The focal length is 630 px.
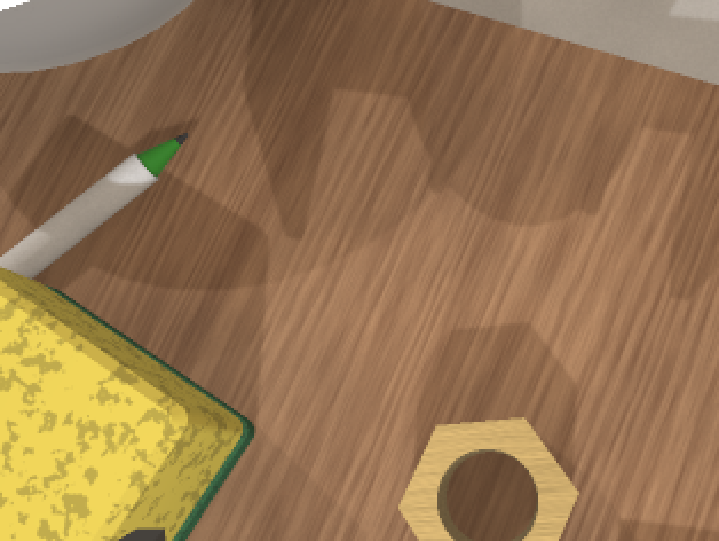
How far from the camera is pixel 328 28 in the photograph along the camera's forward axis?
18.8 centimetres

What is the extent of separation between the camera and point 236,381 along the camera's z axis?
0.162 meters

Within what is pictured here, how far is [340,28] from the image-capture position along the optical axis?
0.613 feet

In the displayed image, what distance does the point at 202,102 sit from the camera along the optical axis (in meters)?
0.190

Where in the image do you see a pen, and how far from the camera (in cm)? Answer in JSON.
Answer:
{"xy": [90, 209], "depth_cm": 17.8}

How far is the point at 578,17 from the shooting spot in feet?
0.562

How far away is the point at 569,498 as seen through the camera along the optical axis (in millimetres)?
118

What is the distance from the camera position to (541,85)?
6.56 inches
